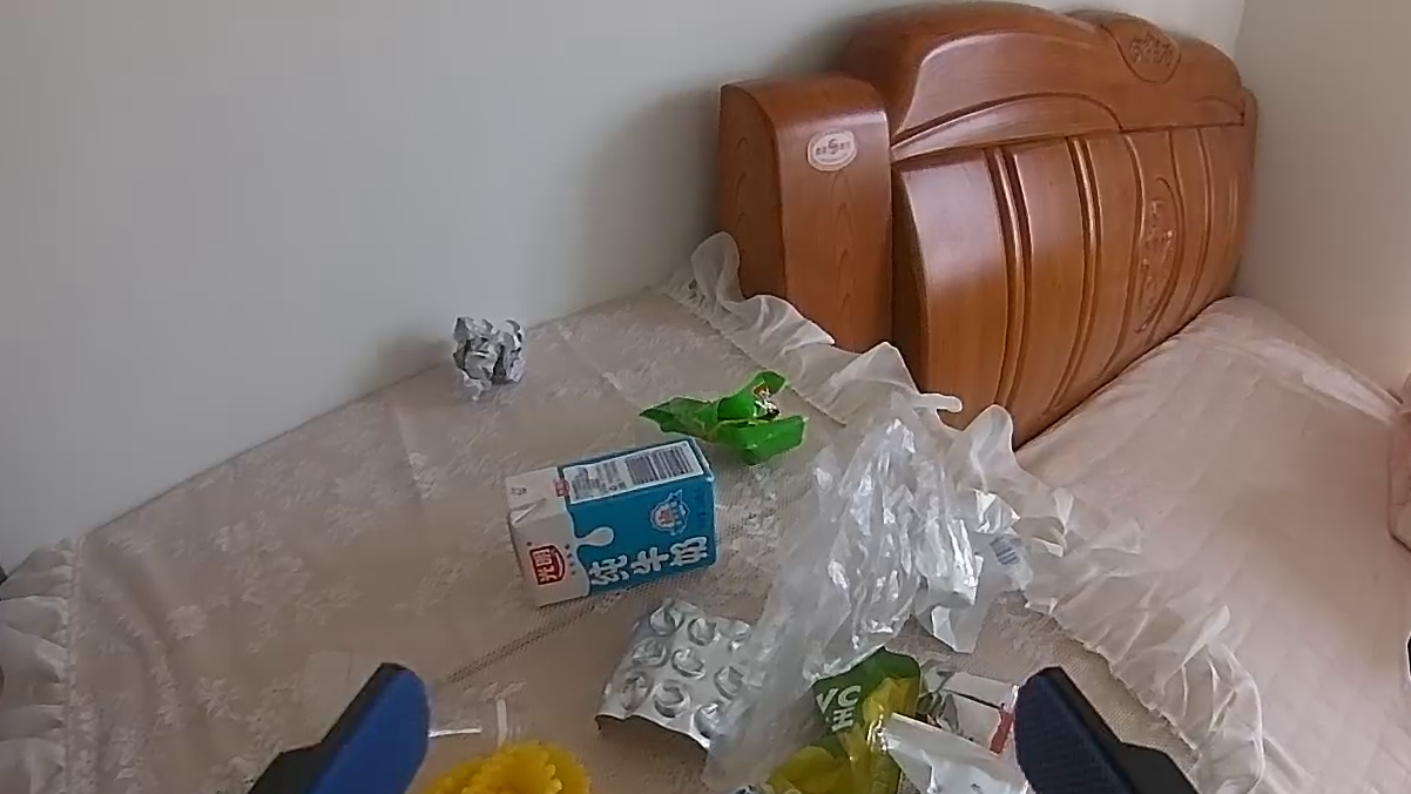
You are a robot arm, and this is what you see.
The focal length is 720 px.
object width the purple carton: no purple carton visible
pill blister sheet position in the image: 677,668
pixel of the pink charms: no pink charms in view
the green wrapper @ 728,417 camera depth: 45.3 centimeters
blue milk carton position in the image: 615,522
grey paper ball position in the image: 487,355
